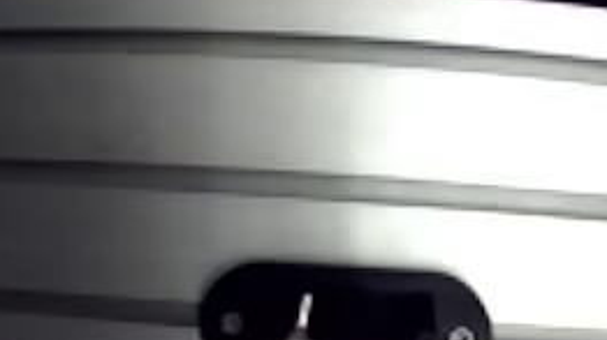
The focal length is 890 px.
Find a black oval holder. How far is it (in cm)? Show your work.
Location: (390, 313)
Opposite edges: (199, 320), (493, 339)
Apparent size = √((493 - 199)² + (339 - 320)²) = 295 px
True size ≈ 10.4 cm
Distance = focal length × true size / apparent size = 890 × 10.4 / 295 = 31.4 cm
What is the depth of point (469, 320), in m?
0.31
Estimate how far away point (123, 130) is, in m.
0.31
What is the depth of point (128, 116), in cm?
31.3
